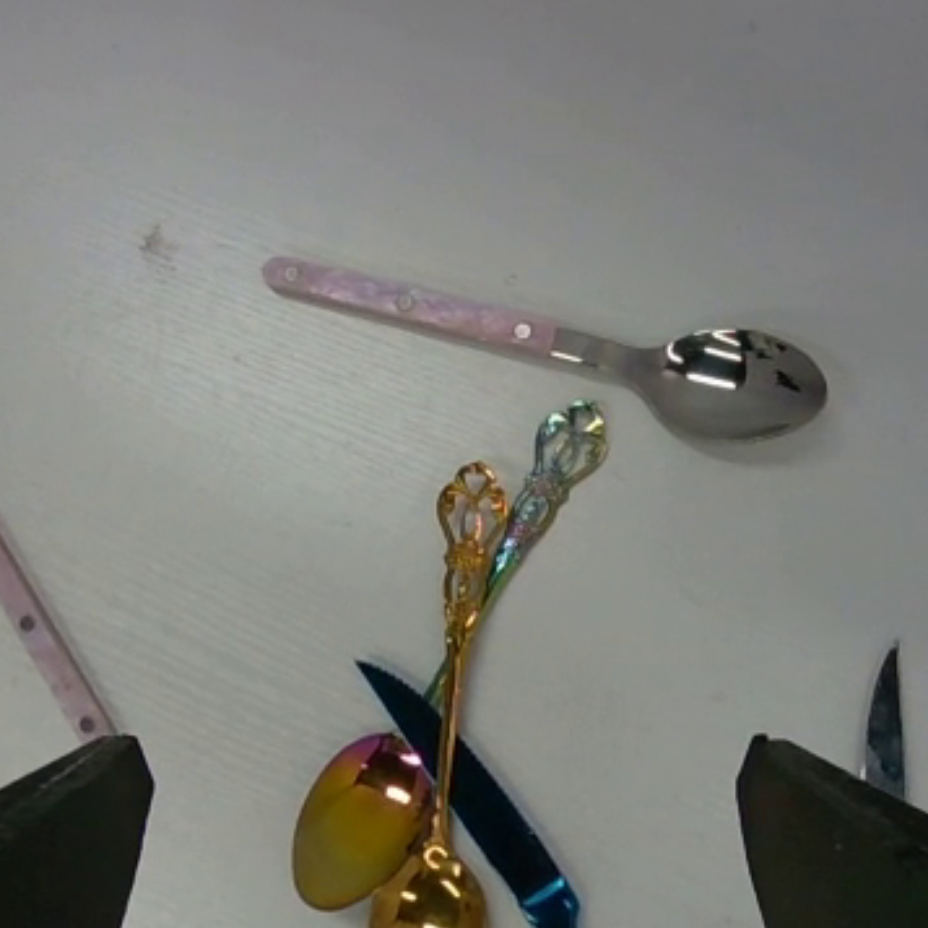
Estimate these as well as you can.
Imagine showing someone this image flipped left-to-right; which object would they see farther left, the pink-handled spoon at 497,323 or the rainbow spoon at 354,817? Return JSON.
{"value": "the pink-handled spoon"}
To push the rainbow spoon at 354,817 closer to the pink-handled spoon at 497,323, which way in the camera image should the gripper shove it, right or left? Return JSON.
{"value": "right"}
